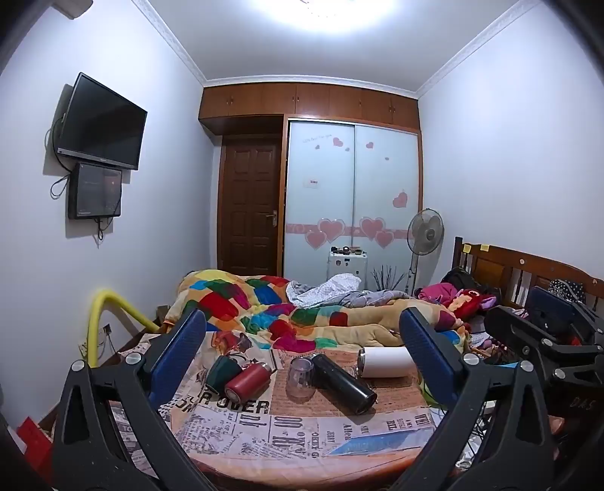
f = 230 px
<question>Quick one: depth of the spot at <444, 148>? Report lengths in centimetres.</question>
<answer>184.4</answer>
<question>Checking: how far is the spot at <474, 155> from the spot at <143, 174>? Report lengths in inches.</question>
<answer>102.9</answer>
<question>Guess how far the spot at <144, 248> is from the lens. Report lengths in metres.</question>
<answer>1.522</answer>
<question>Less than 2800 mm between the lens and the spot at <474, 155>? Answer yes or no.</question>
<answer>yes</answer>
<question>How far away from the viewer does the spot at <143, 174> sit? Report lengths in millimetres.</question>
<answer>1434</answer>
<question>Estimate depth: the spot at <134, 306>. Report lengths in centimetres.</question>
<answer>134.8</answer>
